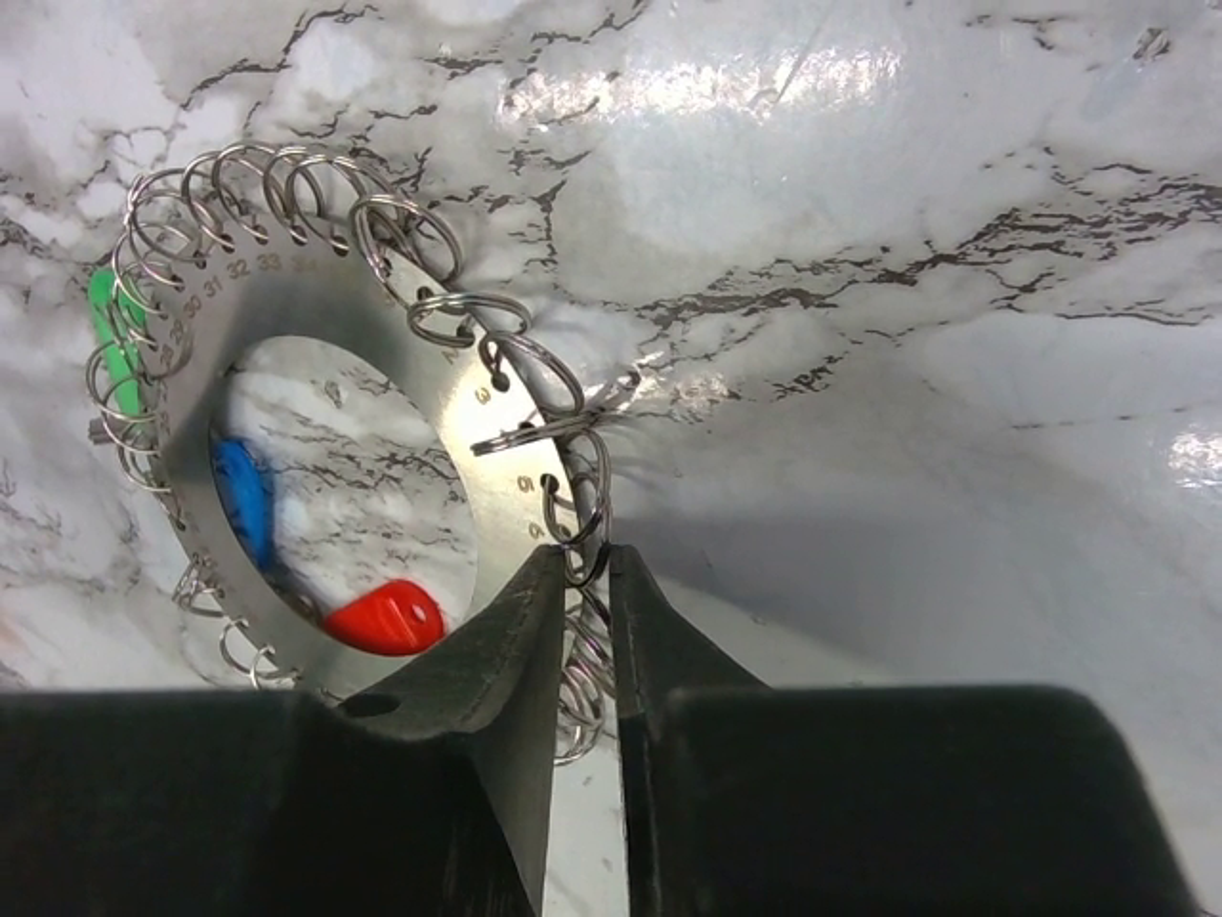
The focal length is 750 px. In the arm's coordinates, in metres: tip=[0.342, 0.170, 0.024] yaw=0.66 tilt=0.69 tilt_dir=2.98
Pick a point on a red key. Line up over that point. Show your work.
Red key: pixel (396, 619)
Going straight down, the gripper lands at: (606, 543)
Gap right in the image ≈ -0.064 m
Gap up in the image ≈ -0.039 m
Image right, in the arm's axes = (cos(yaw), sin(yaw)) = (cos(0.66), sin(0.66)) = (0.790, 0.613)
Image up, in the arm's axes = (-sin(yaw), cos(yaw)) = (-0.613, 0.790)
Move = gap right × image right + gap up × image up = -0.064 × (0.790, 0.613) + (-0.039) × (-0.613, 0.790) = (-0.027, -0.070) m
Target = tip + move = (0.342, 0.170) + (-0.027, -0.070) = (0.315, 0.100) m
Length of the move = √((-0.027)² + (-0.070)²) = 0.075 m
Already lined up (within 0.02 m)? 0.075 ≥ 0.02, so no
